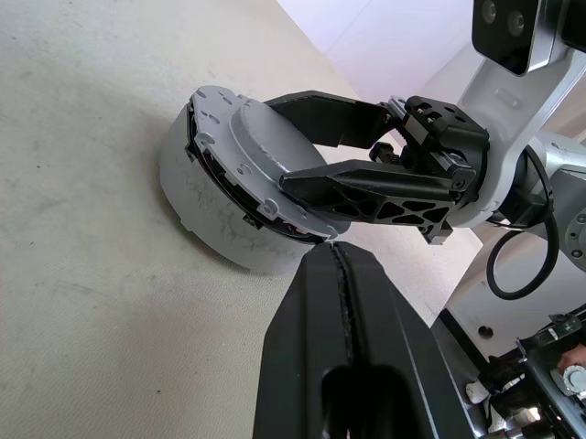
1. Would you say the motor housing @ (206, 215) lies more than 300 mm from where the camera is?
No.
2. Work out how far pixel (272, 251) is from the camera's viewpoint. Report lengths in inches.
6.2 in.
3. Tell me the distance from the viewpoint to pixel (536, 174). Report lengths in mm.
186 mm.
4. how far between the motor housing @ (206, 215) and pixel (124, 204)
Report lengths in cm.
3.4 cm.
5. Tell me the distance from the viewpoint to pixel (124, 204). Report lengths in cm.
14.9 cm.
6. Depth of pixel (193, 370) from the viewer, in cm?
12.7 cm.
